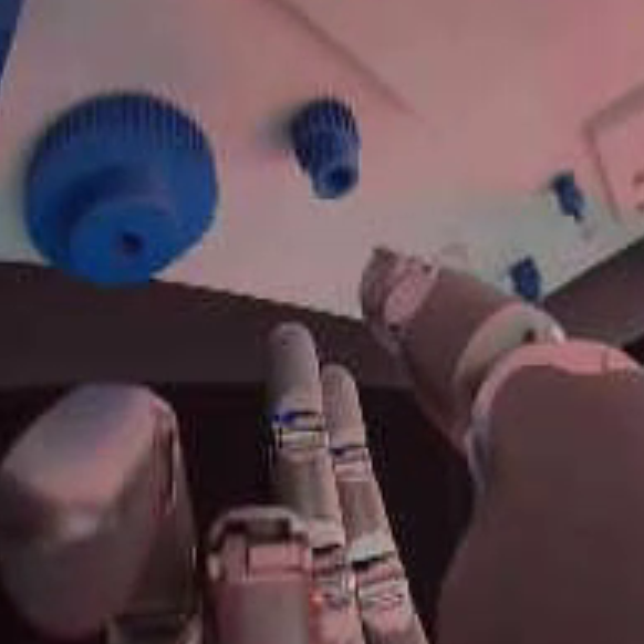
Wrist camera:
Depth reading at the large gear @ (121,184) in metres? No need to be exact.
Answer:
0.13
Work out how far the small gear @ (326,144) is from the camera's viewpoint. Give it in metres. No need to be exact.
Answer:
0.14
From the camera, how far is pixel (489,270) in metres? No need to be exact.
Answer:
0.28
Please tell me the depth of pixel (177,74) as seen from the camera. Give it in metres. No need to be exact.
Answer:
0.13
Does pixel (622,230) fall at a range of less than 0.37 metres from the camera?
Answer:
Yes
